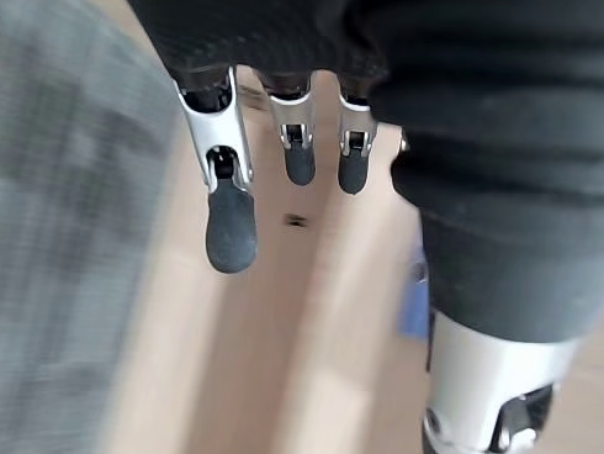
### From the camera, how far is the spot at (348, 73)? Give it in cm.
approx. 8.1 centimetres

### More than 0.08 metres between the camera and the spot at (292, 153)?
yes

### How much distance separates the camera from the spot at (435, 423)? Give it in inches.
approx. 3.0 inches

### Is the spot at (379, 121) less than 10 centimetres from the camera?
yes

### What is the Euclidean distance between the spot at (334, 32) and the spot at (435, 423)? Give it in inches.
approx. 3.0 inches

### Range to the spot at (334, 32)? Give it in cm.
approx. 6.9 centimetres

